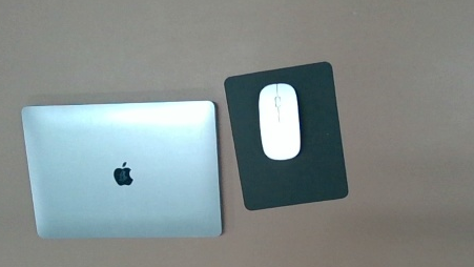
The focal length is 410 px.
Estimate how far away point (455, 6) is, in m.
0.586
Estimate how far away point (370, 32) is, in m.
0.595
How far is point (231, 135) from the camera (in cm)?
62.5
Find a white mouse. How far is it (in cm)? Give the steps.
Pixel: (279, 103)
Edge pixels: (276, 84), (282, 159)
Apparent span = √((282 - 276)² + (159 - 84)²) = 75 px
Physical span ≈ 11.0 cm
Distance from the camera = focal length · physical span / apparent span = 410 · 11.0 / 75 = 60.1 cm
